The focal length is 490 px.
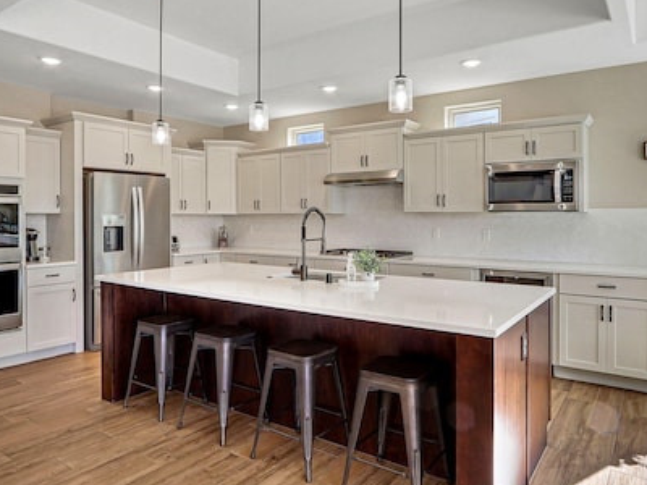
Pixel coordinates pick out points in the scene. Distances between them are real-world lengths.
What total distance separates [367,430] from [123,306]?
6.68 feet

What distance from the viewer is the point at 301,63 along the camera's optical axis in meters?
4.54

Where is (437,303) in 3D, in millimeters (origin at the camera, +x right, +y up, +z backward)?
(555, -291, -2381)

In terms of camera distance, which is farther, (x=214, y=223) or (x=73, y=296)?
(x=214, y=223)

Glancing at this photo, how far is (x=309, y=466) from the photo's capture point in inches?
97.1

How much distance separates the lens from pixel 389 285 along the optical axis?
2.99 meters

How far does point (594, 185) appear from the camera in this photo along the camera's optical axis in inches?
165

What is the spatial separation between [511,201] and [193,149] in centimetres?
402

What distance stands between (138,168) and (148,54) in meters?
1.49

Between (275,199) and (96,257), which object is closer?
(96,257)

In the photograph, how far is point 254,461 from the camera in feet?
8.77

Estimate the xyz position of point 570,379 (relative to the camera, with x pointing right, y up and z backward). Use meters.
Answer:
(2.01, -1.10, -4.01)

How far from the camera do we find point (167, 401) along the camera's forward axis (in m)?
3.55

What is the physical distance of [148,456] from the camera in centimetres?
274

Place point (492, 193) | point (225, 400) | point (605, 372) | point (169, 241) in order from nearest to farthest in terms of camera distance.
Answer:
point (225, 400) → point (605, 372) → point (492, 193) → point (169, 241)

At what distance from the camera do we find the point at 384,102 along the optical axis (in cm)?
540

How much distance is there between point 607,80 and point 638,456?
2.99 m

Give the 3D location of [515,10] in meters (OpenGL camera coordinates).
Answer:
(1.38, 1.68, -3.43)

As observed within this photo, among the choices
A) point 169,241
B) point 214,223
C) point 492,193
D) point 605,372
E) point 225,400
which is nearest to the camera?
point 225,400

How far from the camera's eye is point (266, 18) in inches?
157

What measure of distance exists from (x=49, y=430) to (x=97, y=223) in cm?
232

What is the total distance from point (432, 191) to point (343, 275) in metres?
1.84
